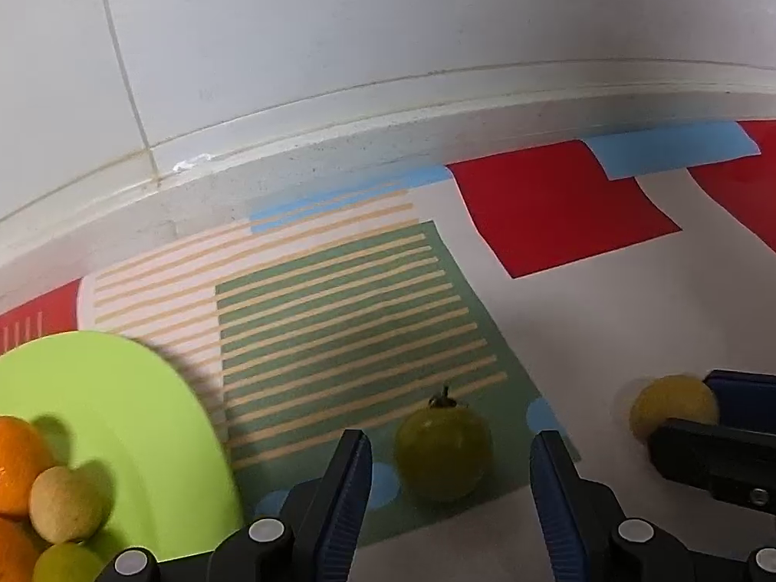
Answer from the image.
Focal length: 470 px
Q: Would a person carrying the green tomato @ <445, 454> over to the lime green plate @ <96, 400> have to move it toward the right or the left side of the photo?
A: Left.
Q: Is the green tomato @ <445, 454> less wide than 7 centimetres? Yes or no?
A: Yes.
